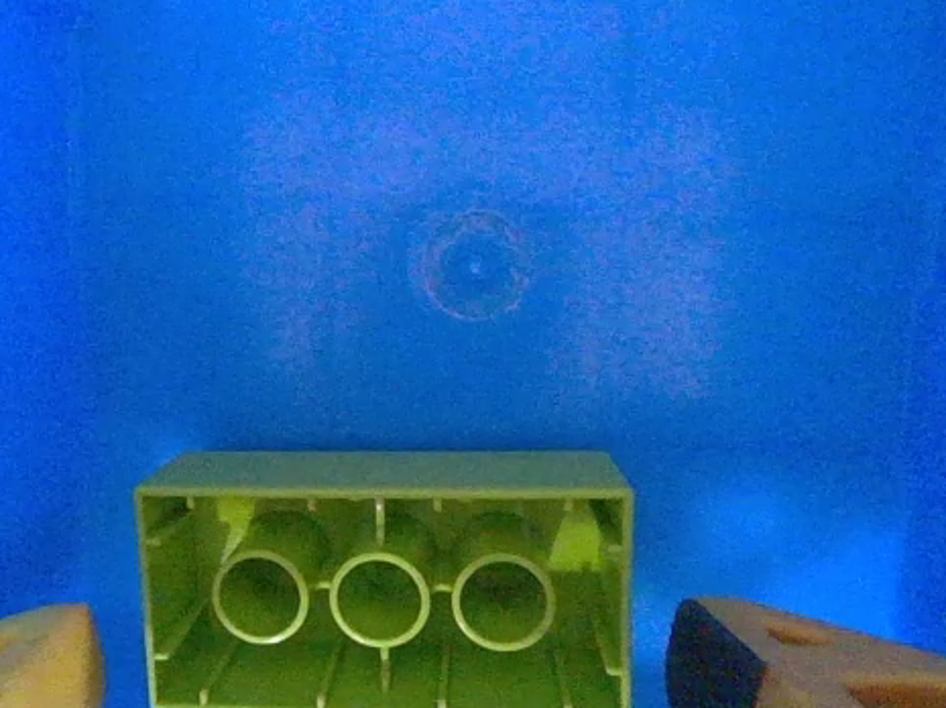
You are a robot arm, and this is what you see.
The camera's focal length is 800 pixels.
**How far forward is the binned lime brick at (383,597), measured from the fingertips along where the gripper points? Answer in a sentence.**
The forward distance from the fingertips along the tool axis to the binned lime brick at (383,597) is 1.4 cm.

